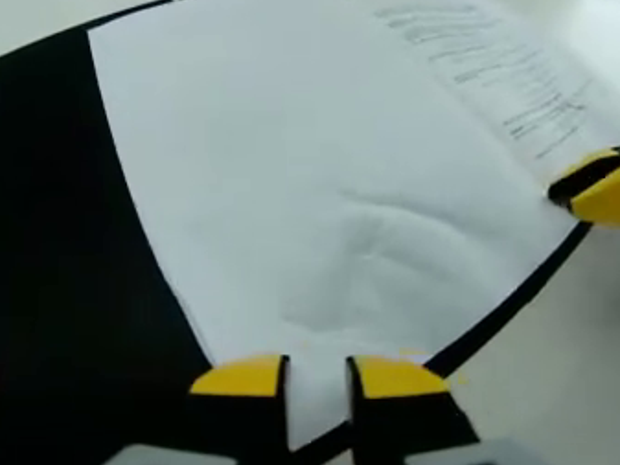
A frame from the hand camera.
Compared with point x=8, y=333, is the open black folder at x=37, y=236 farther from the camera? yes
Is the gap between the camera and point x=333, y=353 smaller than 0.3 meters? yes
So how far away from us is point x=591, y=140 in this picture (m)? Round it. ~0.21 meters
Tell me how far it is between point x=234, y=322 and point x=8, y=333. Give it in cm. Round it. ~10 centimeters
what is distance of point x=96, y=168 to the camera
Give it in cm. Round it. ~17 centimeters
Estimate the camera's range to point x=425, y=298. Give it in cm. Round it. ~15 centimeters
